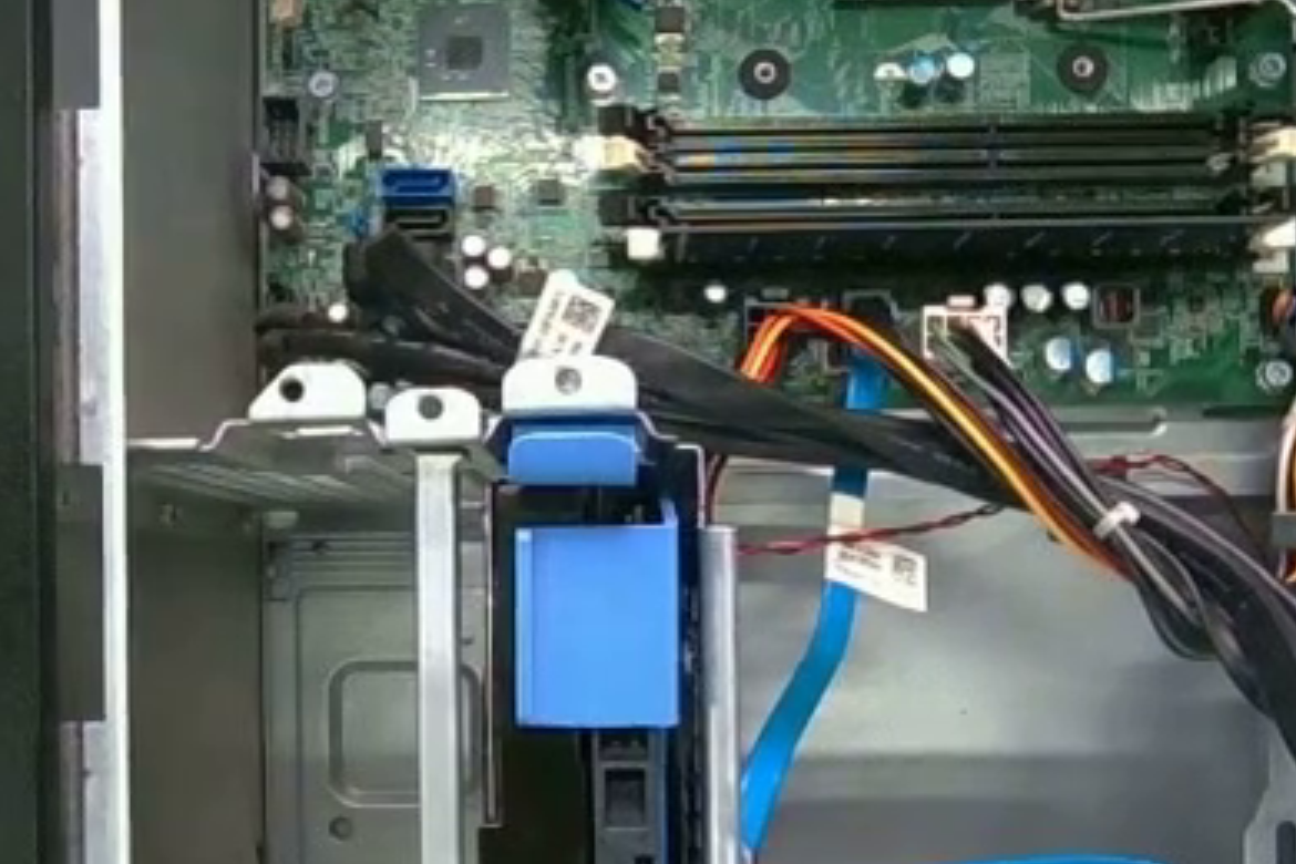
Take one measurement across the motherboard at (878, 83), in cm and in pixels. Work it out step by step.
Physical size ≈ 24.5 cm
Endpoints: (264, 83), (1294, 83)
Size in the image = 1294 − 264 = 1030 px
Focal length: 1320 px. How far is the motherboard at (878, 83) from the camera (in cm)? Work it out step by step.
Distance from the camera = focal length × physical size ÷ size in the image = 1320 × 24.5 ÷ 1030 = 31.4 cm
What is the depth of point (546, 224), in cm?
31.3
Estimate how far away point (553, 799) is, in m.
0.177
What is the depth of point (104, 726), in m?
0.164
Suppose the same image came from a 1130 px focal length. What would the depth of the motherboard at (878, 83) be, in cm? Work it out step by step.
Distance from the camera = focal length × physical size ÷ size in the image = 1130 × 24.5 ÷ 1030 = 26.9 cm
